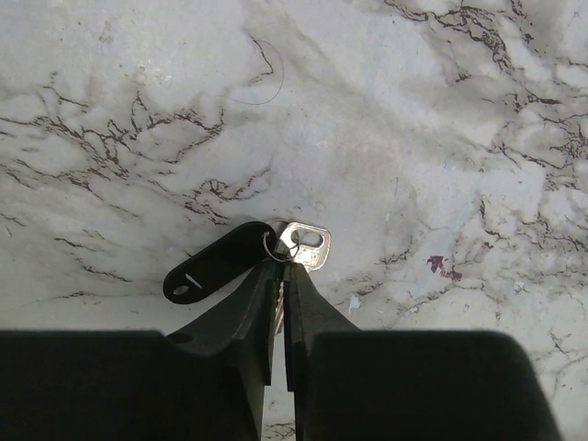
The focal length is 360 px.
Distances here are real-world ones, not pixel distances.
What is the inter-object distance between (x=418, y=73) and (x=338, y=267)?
89 mm

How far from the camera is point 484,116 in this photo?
16.2 cm

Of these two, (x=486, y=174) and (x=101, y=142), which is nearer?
(x=101, y=142)

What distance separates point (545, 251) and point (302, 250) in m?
0.142

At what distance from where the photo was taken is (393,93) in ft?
0.480

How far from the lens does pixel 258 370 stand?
0.095 metres

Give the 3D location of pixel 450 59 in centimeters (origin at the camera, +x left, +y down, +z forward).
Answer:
(-6.4, -6.9, 14.9)

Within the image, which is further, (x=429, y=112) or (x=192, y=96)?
(x=429, y=112)

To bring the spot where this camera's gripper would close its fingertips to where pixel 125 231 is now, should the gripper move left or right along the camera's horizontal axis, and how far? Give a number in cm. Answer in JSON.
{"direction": "left", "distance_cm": 5.7}

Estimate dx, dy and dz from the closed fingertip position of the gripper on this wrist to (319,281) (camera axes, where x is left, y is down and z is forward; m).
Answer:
(-0.017, 0.007, 0.013)

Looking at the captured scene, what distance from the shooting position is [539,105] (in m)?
0.168

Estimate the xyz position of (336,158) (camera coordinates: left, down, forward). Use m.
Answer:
(-0.016, -0.027, 0.148)

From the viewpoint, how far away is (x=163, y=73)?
121 millimetres

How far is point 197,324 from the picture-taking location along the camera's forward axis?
0.270 ft

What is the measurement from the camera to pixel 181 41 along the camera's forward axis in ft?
0.393

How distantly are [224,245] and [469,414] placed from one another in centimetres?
12.0

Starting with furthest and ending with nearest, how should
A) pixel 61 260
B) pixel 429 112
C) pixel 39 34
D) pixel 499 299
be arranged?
pixel 499 299 > pixel 429 112 > pixel 61 260 > pixel 39 34

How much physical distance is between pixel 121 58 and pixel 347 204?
99 millimetres

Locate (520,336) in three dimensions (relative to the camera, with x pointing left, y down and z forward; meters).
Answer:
(-0.134, 0.067, 0.213)

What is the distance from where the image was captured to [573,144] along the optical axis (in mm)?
181

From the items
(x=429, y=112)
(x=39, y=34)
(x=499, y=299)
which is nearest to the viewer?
(x=39, y=34)

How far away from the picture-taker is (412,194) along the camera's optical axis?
16.3cm

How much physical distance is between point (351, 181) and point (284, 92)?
1.79 inches

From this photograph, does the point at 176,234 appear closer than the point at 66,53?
No

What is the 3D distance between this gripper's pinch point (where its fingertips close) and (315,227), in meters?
0.023

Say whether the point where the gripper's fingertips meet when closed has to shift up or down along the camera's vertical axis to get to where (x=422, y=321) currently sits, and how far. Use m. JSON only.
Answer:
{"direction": "down", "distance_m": 0.031}

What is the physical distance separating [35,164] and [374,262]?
138 mm
